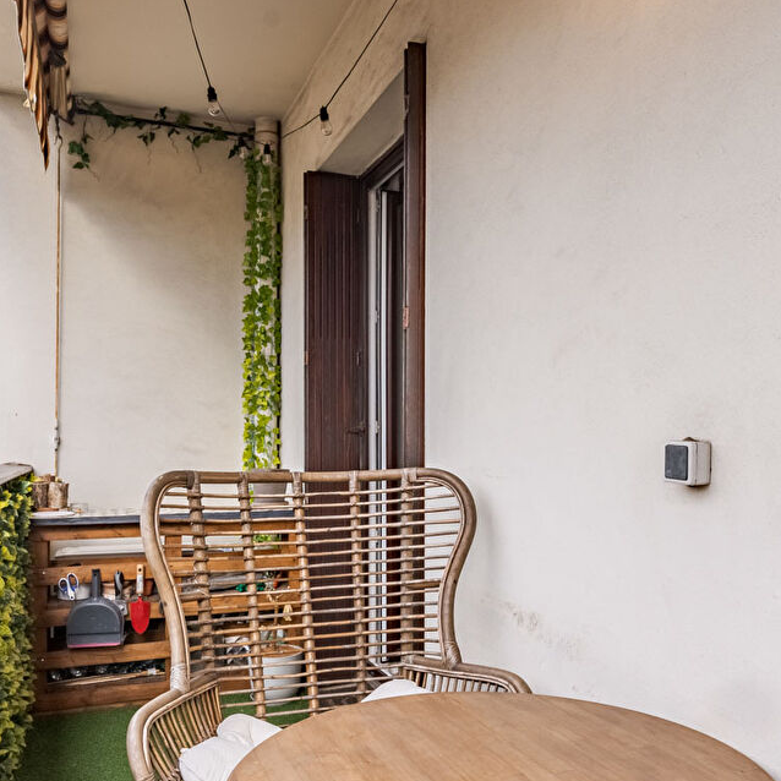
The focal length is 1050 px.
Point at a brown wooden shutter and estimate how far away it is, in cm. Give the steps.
Location: (413, 271)
Opposite edges: (409, 464), (418, 44)
Size in pixels = √((418 − 409)² + (464 − 44)²) = 420 px
Real size ≈ 102.7 cm
Depth = focal length × real size ÷ size in pixels = 1050 × 102.7 ÷ 420 = 256.8 cm
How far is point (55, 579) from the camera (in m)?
3.169
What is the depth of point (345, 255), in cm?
375.4
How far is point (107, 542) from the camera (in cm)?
332.6
